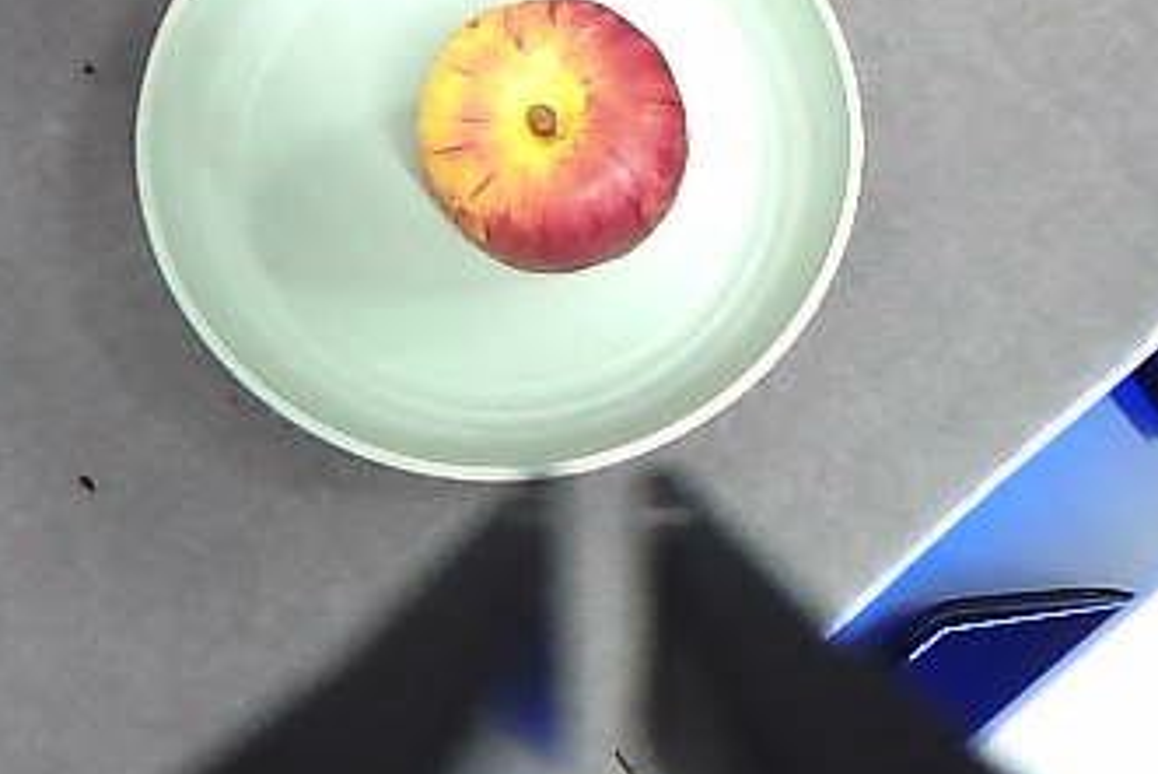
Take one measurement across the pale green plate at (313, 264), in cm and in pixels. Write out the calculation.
True span ~ 19.8 cm
Edges: (138, 147), (858, 147)
Span in pixels = 858 - 138 = 720 px
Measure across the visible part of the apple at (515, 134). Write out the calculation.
True span ~ 6.7 cm
Edges: (418, 134), (683, 134)
Span in pixels = 683 - 418 = 265 px
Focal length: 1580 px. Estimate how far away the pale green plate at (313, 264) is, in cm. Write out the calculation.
Distance = focal length * true span / span in pixels = 1580 * 19.8 / 720 = 43.5 cm
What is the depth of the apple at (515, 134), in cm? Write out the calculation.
Distance = focal length * true span / span in pixels = 1580 * 6.7 / 265 = 39.9 cm
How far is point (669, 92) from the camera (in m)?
0.400
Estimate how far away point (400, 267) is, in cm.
44.3
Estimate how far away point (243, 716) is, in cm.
40.3
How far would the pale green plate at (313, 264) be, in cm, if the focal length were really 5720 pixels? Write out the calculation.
Distance = focal length * true span / span in pixels = 5720 * 19.8 / 720 = 157.3 cm
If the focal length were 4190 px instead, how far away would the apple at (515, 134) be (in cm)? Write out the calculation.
Distance = focal length * true span / span in pixels = 4190 * 6.7 / 265 = 105.9 cm
